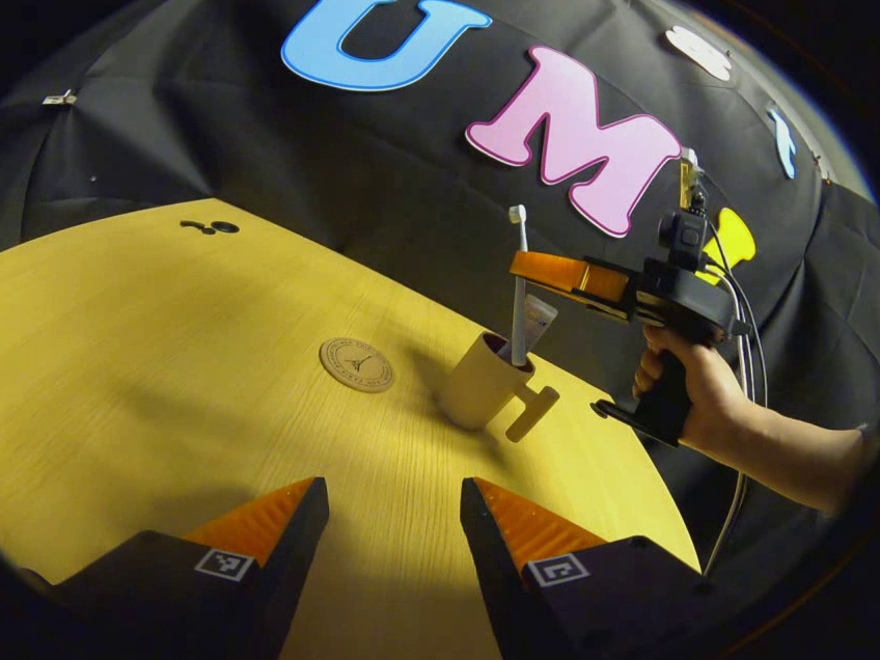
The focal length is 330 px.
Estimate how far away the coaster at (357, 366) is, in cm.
37.9
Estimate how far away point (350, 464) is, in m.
0.24
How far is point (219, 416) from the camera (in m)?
0.22
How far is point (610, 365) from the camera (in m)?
0.71
